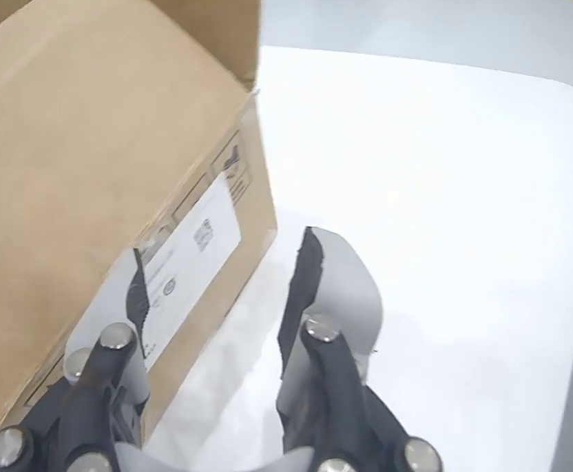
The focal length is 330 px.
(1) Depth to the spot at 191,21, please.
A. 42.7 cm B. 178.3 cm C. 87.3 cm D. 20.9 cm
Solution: D.
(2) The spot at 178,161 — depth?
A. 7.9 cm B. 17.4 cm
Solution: B.
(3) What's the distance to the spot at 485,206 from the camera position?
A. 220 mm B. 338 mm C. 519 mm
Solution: B.
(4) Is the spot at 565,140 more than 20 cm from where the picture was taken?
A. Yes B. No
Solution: A.
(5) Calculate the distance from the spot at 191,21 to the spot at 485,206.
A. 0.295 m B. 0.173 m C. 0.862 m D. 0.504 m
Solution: A.
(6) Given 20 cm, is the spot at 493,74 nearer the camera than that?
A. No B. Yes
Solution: A.
